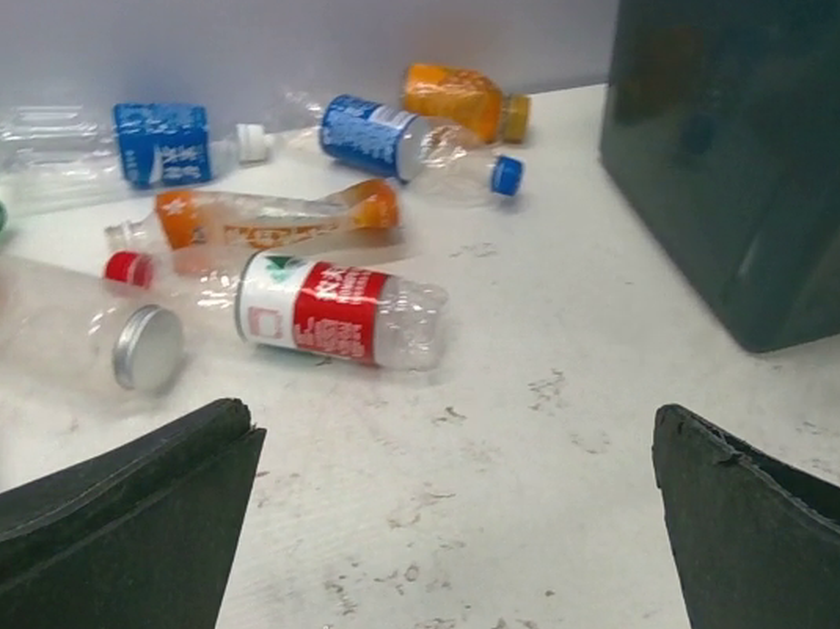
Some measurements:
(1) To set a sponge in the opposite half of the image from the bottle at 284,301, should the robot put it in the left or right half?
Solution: Right.
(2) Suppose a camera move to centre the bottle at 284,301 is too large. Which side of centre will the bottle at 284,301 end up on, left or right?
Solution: Right.
